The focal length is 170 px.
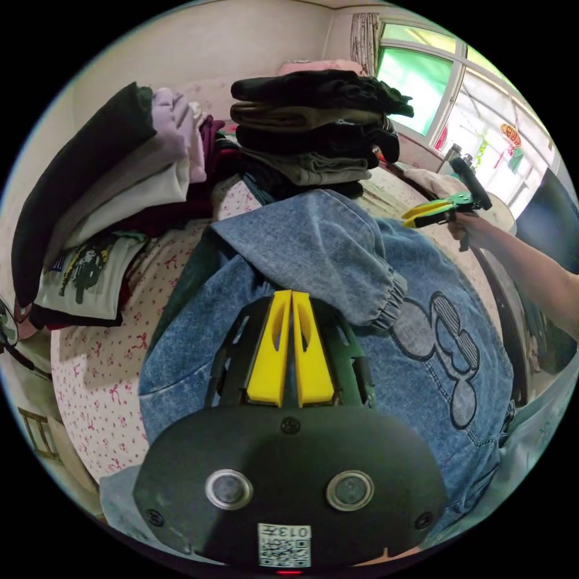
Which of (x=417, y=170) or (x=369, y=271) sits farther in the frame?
(x=417, y=170)

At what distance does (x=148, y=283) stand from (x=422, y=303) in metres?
0.441

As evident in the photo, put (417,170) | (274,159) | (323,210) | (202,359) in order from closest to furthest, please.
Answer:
(202,359)
(323,210)
(274,159)
(417,170)

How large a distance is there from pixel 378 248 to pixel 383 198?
306 millimetres

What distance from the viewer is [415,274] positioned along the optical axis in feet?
0.838

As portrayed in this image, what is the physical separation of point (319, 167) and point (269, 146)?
4.35 inches

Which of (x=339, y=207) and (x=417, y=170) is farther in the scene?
(x=417, y=170)

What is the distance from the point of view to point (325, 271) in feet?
0.623

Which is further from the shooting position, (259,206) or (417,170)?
(417,170)

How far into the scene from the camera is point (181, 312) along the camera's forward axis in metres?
0.157

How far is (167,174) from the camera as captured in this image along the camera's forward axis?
0.431 ft

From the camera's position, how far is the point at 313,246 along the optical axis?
0.641ft

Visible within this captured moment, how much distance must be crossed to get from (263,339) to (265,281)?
0.380 feet

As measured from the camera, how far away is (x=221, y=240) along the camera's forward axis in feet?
0.768

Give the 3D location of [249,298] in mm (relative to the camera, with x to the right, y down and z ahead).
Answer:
(-47, 5, 187)

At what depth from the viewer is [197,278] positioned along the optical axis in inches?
8.44

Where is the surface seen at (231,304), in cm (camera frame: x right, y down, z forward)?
(-6.6, 1.1, 18.2)

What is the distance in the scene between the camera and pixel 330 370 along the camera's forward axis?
2.74 inches

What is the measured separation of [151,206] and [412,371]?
1.365ft

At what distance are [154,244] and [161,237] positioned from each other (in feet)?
0.061

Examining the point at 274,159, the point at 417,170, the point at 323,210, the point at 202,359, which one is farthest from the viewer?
the point at 417,170

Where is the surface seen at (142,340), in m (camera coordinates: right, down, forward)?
(-0.205, 0.064, 0.172)

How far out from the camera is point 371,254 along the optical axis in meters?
0.204
